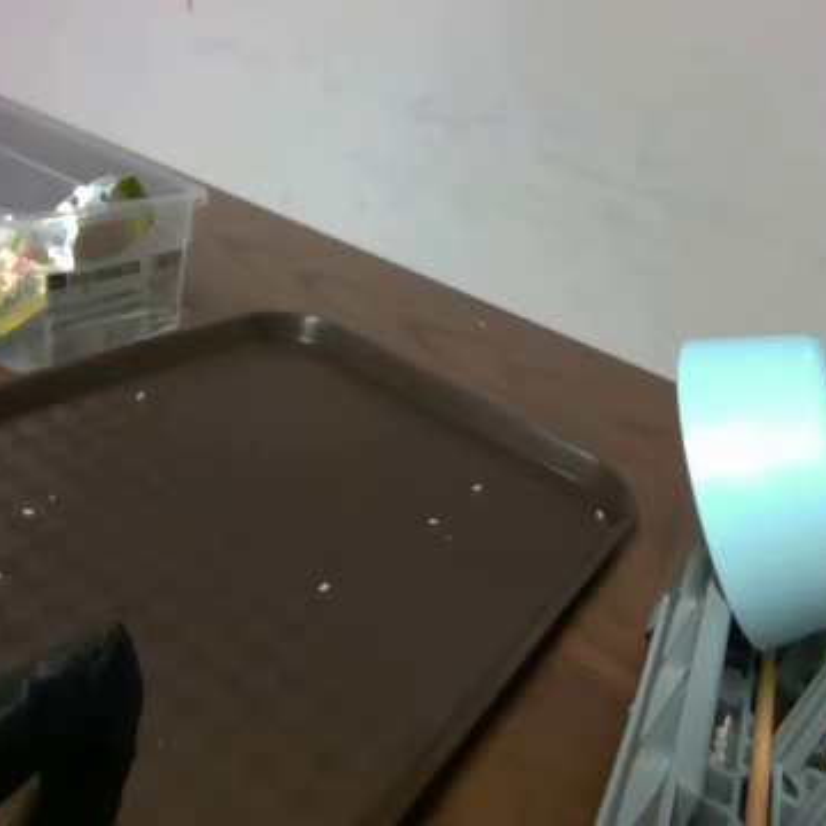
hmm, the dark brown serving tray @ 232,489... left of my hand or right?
Left

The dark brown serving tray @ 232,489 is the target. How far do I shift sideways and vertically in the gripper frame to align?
Left: 0.145 m, down: 0.121 m

